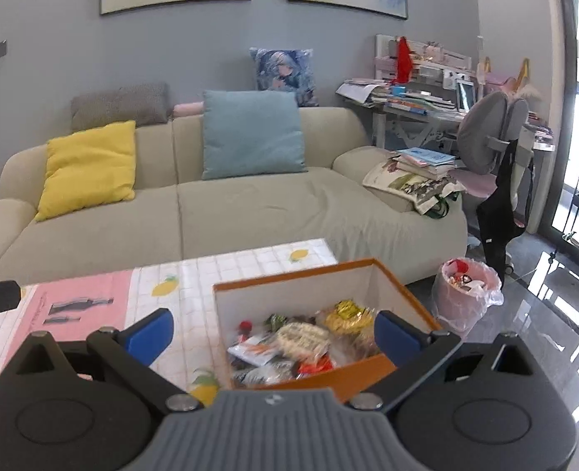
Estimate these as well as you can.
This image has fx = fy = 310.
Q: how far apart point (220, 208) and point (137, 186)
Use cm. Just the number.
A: 51.3
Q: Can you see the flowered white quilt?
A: No.
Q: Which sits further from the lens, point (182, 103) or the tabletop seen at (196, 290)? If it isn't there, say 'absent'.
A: point (182, 103)
